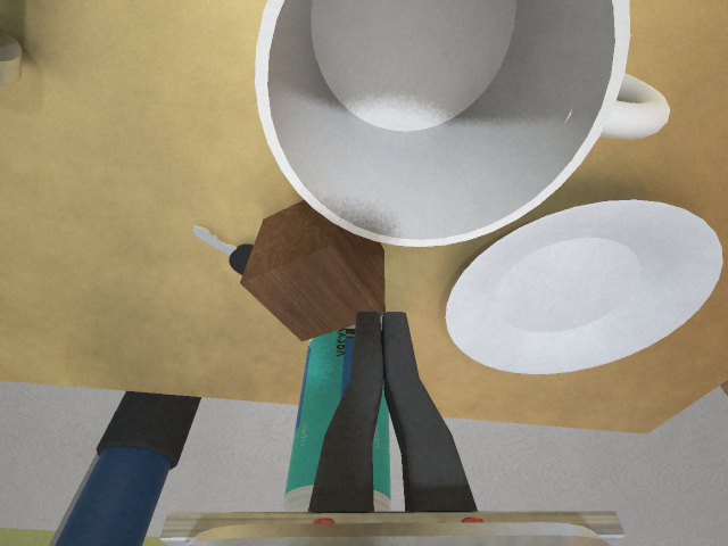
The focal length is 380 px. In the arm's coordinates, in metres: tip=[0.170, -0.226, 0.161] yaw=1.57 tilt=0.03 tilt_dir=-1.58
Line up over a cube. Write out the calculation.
Cube: pixel (314, 272)
Spot straight below the gripper: (379, 203)
Gap right in the picture ≈ -0.031 m
Gap up in the picture ≈ -0.005 m
Picture right, in the arm's axes = (cos(yaw), sin(yaw)) = (cos(1.57), sin(1.57)) = (0.001, 1.000)
Picture up, in the arm's axes = (-sin(yaw), cos(yaw)) = (-1.000, 0.001)
Move = gap right × picture right + gap up × picture up = -0.031 × (0.001, 1.000) + (-0.005) × (-1.000, 0.001) = (0.005, -0.031) m
Goal = tip + move = (0.170, -0.226) + (0.005, -0.031) = (0.175, -0.257) m
Length of the move = √(0.005² + (-0.031)²) = 0.031 m
Already lined up (within 0.02 m)? 0.031 ≥ 0.02, so no
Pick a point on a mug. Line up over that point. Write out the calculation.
Mug: pixel (443, 107)
Spot straight below the gripper: (379, 203)
Gap right in the picture ≈ 0.027 m
Gap up in the picture ≈ 0.056 m
Picture right, in the arm's axes = (cos(yaw), sin(yaw)) = (cos(1.57), sin(1.57)) = (0.001, 1.000)
Picture up, in the arm's axes = (-sin(yaw), cos(yaw)) = (-1.000, 0.001)
Move = gap right × picture right + gap up × picture up = 0.027 × (0.001, 1.000) + 0.056 × (-1.000, 0.001) = (-0.056, 0.027) m
Goal = tip + move = (0.170, -0.226) + (-0.056, 0.027) = (0.114, -0.199) m
Length of the move = √((-0.056)² + 0.027²) = 0.062 m
Already lined up (within 0.02 m)? 0.062 ≥ 0.02, so no
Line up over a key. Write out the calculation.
Key: pixel (231, 250)
Spot straight below the gripper: (379, 203)
Gap right in the picture ≈ -0.093 m
Gap up in the picture ≈ -0.037 m
Picture right, in the arm's axes = (cos(yaw), sin(yaw)) = (cos(1.57), sin(1.57)) = (0.001, 1.000)
Picture up, in the arm's axes = (-sin(yaw), cos(yaw)) = (-1.000, 0.001)
Move = gap right × picture right + gap up × picture up = -0.093 × (0.001, 1.000) + (-0.037) × (-1.000, 0.001) = (0.037, -0.093) m
Goal = tip + move = (0.170, -0.226) + (0.037, -0.093) = (0.207, -0.319) m
Length of the move = √(0.037² + (-0.093)²) = 0.100 m
Already lined up (within 0.02 m)? 0.100 ≥ 0.02, so no
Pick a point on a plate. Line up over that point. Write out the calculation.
Plate: pixel (584, 287)
Spot straight below the gripper: (379, 203)
Gap right in the picture ≈ 0.140 m
Gap up in the picture ≈ -0.059 m
Picture right, in the arm's axes = (cos(yaw), sin(yaw)) = (cos(1.57), sin(1.57)) = (0.001, 1.000)
Picture up, in the arm's axes = (-sin(yaw), cos(yaw)) = (-1.000, 0.001)
Move = gap right × picture right + gap up × picture up = 0.140 × (0.001, 1.000) + (-0.059) × (-1.000, 0.001) = (0.059, 0.140) m
Goal = tip + move = (0.170, -0.226) + (0.059, 0.140) = (0.229, -0.086) m
Length of the move = √(0.059² + 0.140²) = 0.152 m
Already lined up (within 0.02 m)? 0.152 ≥ 0.02, so no
